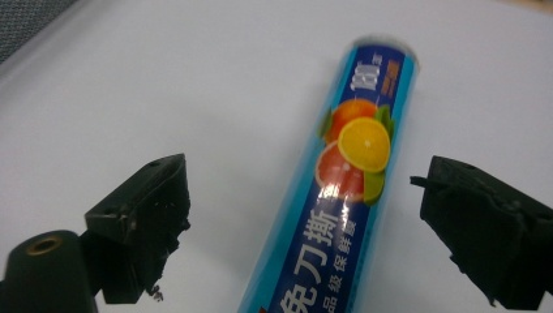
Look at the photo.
I need to know: is pixel (423, 228) over 30 cm from the camera?

no

Give me the range from the camera to pixel (20, 188).

20.4 cm

Tell me how far into the scene the roll at (355, 163) sits, measured from the camera.

15.1 cm

What's the depth of pixel (244, 219) in this frame?

19.5 cm

distance from camera to pixel (35, 142)?

22.0 cm

Pixel (312, 166) from the roll at (355, 163), distance?

2.3 cm

What's the extra depth of pixel (498, 58) beyond pixel (312, 166)?

10.6 cm

